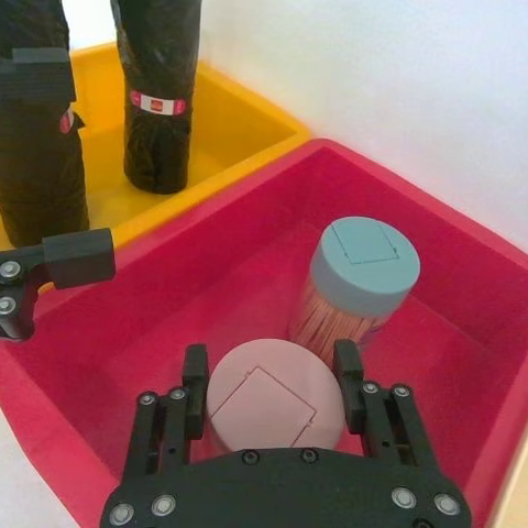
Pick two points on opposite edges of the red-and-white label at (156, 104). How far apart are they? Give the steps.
Physical size ≈ 3.3 cm
Endpoints: (131, 99), (184, 110)
Size in pixels = √((184 − 131)² + (110 − 99)²) = 54 px
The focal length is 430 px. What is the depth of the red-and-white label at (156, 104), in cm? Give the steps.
Depth = focal length × physical size / size in pixels = 430 × 3.3 / 54 = 26.3 cm
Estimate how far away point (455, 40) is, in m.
0.222
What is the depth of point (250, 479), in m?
0.097
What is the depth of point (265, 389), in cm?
12.9
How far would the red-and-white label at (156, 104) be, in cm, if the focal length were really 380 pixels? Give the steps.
Depth = focal length × physical size / size in pixels = 380 × 3.3 / 54 = 23.2 cm
